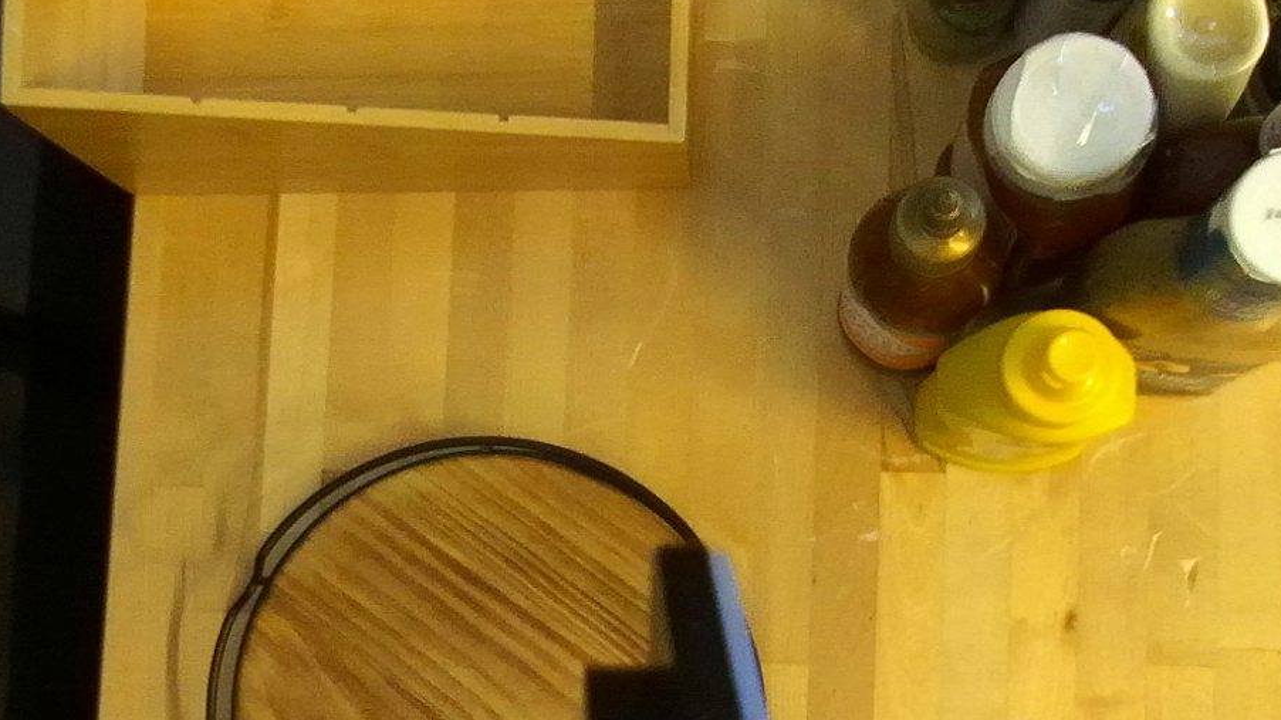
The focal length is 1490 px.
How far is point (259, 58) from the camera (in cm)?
70.4
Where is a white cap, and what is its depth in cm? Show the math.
Position in the image: (1075, 101)
Endpoints: (1018, 181), (1127, 48)
Apparent size = sqrt((1127 - 1018)^2 + (181 - 48)^2) = 172 px
Physical size ≈ 5.8 cm
Depth = focal length * physical size / apparent size = 1490 * 5.8 / 172 = 50.2 cm
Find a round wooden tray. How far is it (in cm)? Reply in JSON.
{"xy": [450, 585], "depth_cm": 65.4}
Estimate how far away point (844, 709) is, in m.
0.65
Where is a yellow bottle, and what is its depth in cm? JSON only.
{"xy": [1028, 388], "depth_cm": 51.7}
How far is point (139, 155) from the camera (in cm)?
64.9
